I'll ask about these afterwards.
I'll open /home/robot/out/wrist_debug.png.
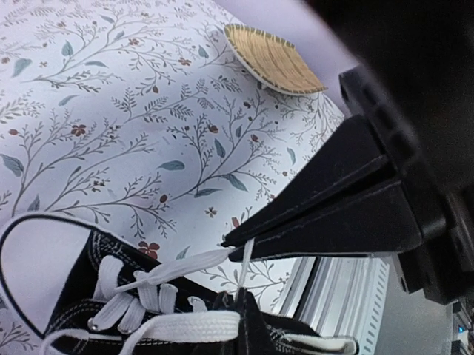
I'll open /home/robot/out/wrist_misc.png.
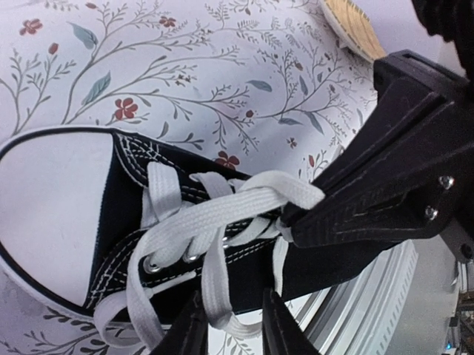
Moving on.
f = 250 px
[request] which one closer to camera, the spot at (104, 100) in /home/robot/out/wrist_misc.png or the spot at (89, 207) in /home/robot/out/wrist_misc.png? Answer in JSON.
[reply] {"answer": "spot at (89, 207) in /home/robot/out/wrist_misc.png"}
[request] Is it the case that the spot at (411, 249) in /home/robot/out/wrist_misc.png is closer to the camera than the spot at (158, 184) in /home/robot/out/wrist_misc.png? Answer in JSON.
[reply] {"answer": false}
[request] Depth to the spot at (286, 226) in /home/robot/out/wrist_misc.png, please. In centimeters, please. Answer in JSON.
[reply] {"answer_cm": 9.5}
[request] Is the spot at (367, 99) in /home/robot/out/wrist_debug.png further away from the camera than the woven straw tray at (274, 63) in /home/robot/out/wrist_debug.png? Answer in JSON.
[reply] {"answer": false}
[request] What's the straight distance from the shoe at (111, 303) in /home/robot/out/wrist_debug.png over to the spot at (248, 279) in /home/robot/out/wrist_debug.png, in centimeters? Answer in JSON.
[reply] {"answer_cm": 13.5}
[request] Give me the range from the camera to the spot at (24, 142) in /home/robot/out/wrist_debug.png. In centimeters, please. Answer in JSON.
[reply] {"answer_cm": 16.0}
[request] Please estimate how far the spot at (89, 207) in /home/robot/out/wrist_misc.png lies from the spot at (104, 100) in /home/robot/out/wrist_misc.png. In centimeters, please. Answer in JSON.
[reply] {"answer_cm": 8.0}
